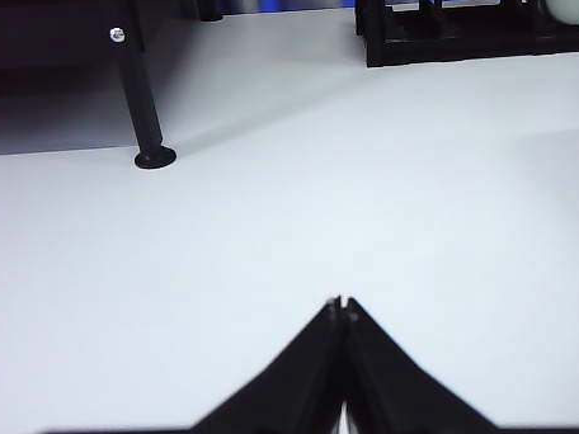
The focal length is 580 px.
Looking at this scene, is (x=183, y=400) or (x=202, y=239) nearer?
(x=183, y=400)

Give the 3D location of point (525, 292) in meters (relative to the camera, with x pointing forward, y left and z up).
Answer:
(0.280, -0.117, -0.038)

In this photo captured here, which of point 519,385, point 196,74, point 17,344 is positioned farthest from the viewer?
point 196,74

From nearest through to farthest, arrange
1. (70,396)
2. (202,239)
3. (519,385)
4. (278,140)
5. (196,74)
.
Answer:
(519,385) → (70,396) → (202,239) → (278,140) → (196,74)

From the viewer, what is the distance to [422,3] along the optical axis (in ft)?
1.993

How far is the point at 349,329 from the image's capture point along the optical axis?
11.1 centimetres

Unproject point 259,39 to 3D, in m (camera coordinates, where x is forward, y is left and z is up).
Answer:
(0.638, 0.033, 0.196)

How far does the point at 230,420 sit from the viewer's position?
81 mm

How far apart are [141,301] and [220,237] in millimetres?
60

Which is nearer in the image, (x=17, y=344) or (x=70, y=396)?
(x=70, y=396)

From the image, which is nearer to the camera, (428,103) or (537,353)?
(537,353)

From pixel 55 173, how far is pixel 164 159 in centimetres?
7.6

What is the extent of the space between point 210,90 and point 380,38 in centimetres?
16.4

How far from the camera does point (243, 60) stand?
0.586 metres

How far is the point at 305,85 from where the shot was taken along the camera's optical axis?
52.0 cm

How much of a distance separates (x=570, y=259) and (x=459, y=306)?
7.2cm

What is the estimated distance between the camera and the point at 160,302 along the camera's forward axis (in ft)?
0.986

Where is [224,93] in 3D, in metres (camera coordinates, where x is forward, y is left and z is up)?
(0.520, 0.058, 0.111)

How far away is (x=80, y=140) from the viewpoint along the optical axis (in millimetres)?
463

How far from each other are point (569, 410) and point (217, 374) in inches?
5.80

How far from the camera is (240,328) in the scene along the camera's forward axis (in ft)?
0.921

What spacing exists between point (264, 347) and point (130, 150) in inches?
9.08

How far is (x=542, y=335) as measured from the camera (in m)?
0.257
